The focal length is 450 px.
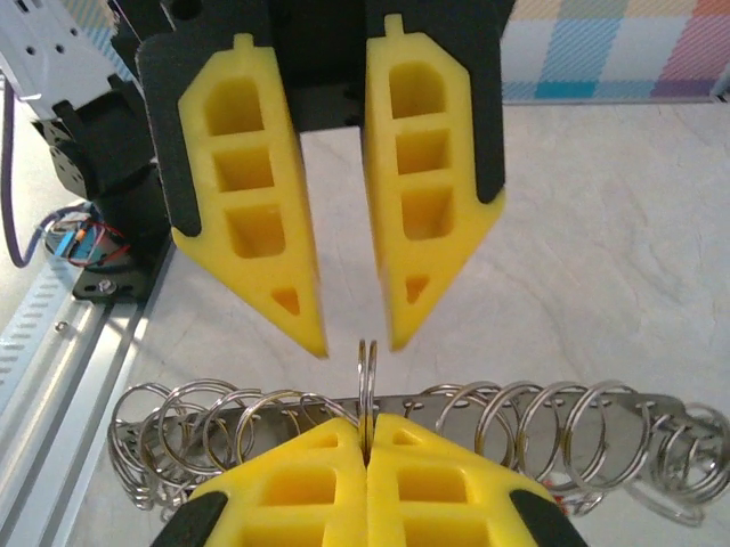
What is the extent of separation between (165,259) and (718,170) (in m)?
0.607

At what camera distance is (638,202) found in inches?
18.57

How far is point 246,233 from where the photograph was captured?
95 millimetres

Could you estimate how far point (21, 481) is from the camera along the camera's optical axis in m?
0.310

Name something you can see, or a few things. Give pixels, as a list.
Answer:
- keyring (639, 408)

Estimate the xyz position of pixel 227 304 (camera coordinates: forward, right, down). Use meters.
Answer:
(0.403, -0.119, 0.027)

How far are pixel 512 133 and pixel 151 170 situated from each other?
1.374 feet

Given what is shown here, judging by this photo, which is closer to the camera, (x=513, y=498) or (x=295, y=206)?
(x=513, y=498)

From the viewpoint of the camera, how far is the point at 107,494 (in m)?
0.304

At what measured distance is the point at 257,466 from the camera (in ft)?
0.232

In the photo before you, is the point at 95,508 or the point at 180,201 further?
the point at 95,508

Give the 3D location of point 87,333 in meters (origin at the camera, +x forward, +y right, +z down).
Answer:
(0.388, -0.237, 0.051)

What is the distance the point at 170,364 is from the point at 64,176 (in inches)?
7.18

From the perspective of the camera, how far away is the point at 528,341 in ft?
1.212

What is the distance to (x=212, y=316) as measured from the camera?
39.6 centimetres

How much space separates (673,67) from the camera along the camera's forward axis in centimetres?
64.4

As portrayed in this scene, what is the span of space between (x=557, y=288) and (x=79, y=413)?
1.343 ft

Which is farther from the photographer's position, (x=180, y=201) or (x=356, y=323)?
(x=356, y=323)
